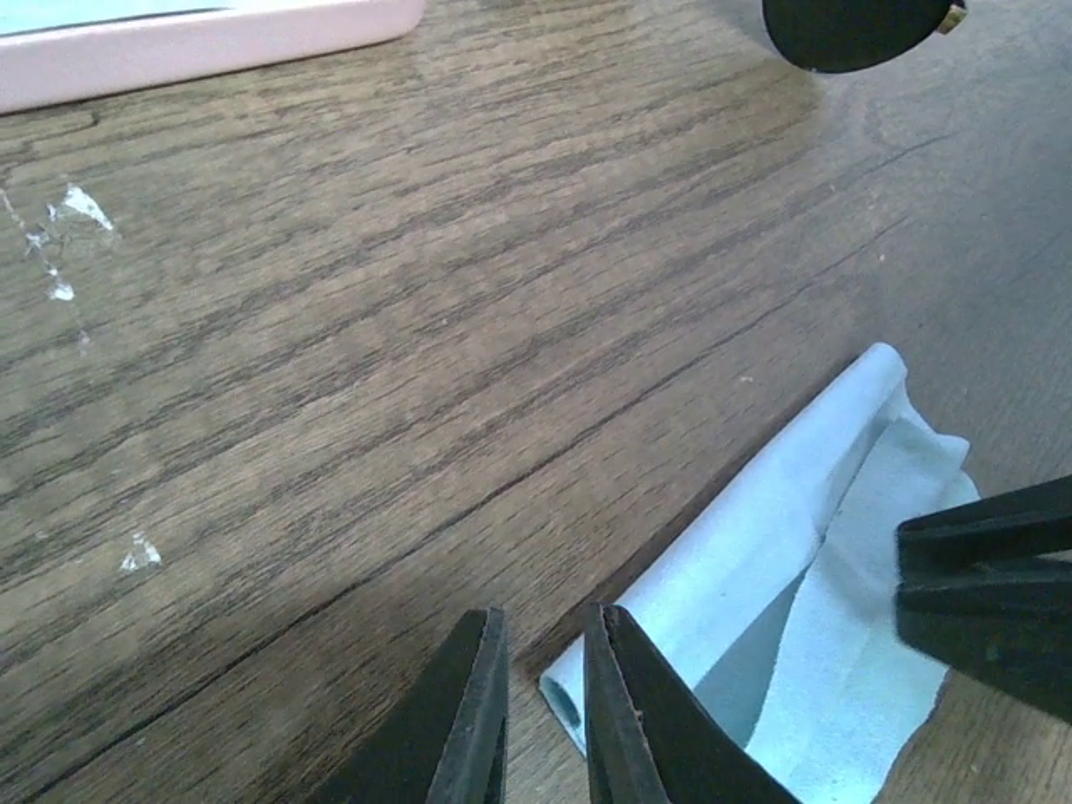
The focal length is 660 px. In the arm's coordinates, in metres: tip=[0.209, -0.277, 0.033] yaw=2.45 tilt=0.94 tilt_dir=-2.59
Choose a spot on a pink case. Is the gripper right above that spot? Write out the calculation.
Pink case: pixel (57, 66)
Going straight down, the gripper lands at: (491, 659)
Error right in the image ≈ -0.087 m
Error up in the image ≈ 0.094 m
Image right, in the arm's axes = (cos(yaw), sin(yaw)) = (cos(2.45), sin(2.45)) = (-0.770, 0.638)
Image up, in the arm's axes = (-sin(yaw), cos(yaw)) = (-0.638, -0.770)
Move = error right · image right + error up · image up = -0.087 · (-0.770, 0.638) + 0.094 · (-0.638, -0.770) = (0.007, -0.128) m
New position = tip + move = (0.209, -0.277) + (0.007, -0.128) = (0.216, -0.405) m
Length of the move = √(0.007² + (-0.128)²) = 0.128 m
Lined up (within 0.02 m)? 0.128 ≥ 0.02, so no
